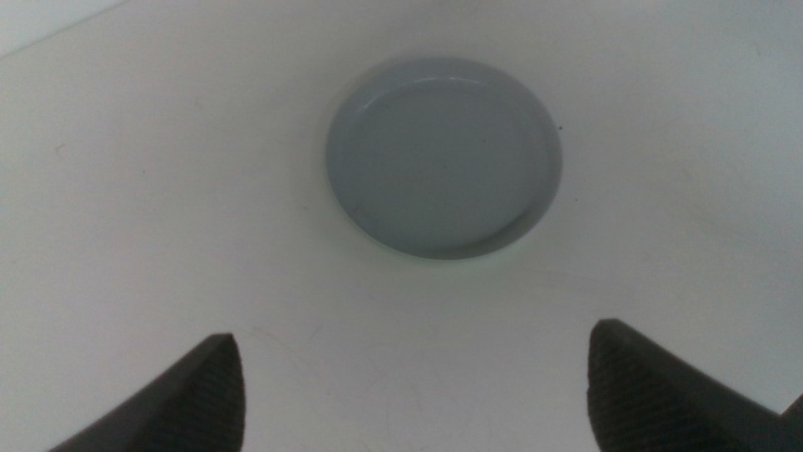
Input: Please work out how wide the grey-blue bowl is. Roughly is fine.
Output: 198 millimeters
